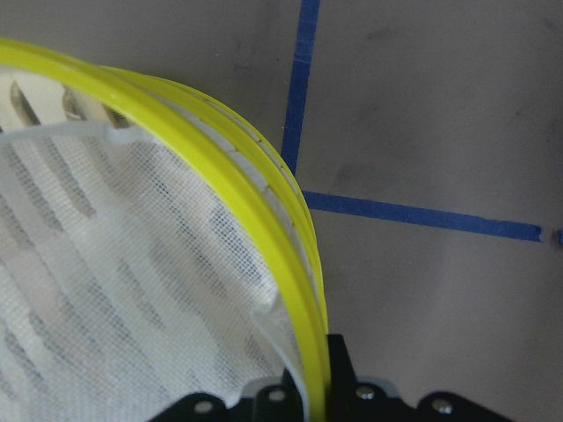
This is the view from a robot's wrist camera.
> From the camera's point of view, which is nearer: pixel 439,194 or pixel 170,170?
pixel 170,170
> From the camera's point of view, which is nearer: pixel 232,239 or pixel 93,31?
pixel 232,239
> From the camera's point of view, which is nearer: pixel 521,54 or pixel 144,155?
pixel 144,155
